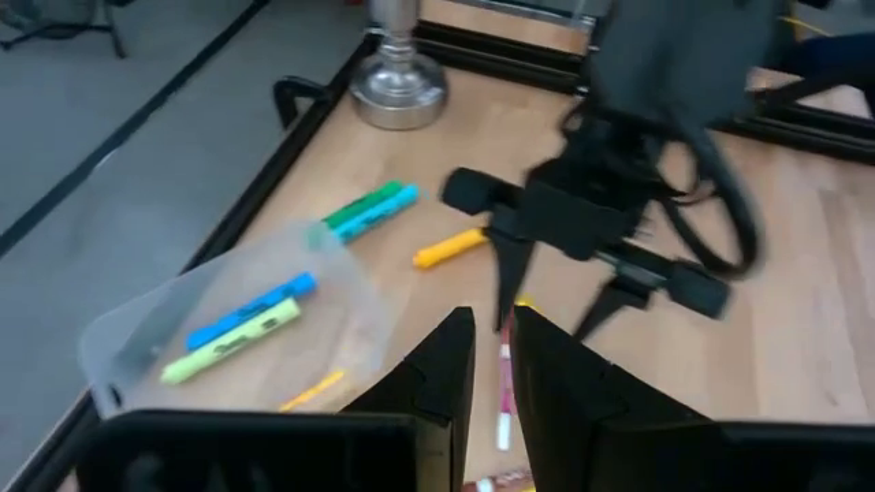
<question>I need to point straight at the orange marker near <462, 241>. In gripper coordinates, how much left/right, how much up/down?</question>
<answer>Right: 1.1 centimeters, down: 9.3 centimeters.</answer>
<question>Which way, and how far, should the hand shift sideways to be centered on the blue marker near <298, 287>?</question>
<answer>Left: 14.6 centimeters.</answer>
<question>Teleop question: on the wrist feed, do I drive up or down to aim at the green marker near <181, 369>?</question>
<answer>Down.</answer>
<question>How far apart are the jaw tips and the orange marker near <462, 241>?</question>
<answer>Approximately 35.3 centimeters.</answer>
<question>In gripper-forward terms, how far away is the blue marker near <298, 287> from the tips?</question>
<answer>Approximately 28.3 centimeters.</answer>
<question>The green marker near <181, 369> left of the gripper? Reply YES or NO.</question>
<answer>YES.</answer>
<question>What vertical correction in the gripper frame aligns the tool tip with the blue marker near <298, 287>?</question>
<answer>Down: 12.0 centimeters.</answer>
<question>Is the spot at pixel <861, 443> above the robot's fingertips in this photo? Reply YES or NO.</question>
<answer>NO.</answer>
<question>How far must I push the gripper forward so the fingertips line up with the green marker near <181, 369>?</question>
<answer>Approximately 21.6 centimeters.</answer>
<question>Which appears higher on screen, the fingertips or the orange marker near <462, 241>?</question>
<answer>The orange marker near <462, 241>.</answer>
